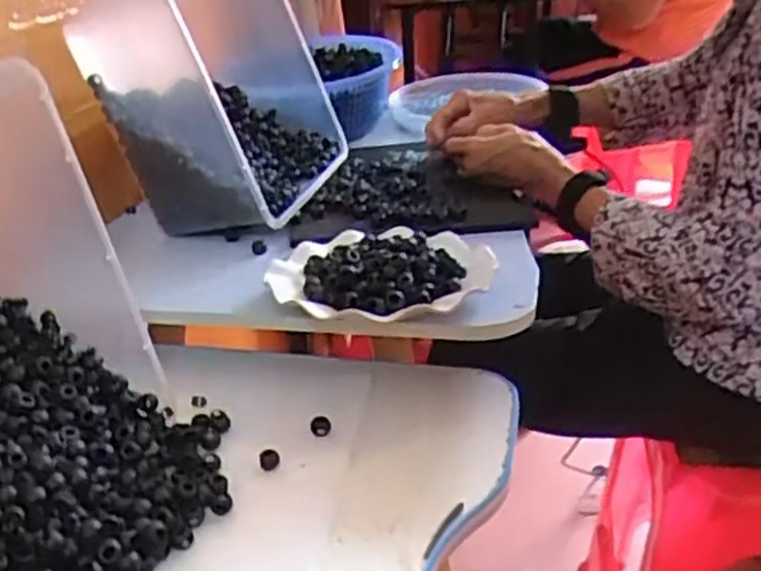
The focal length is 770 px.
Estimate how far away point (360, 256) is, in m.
0.638
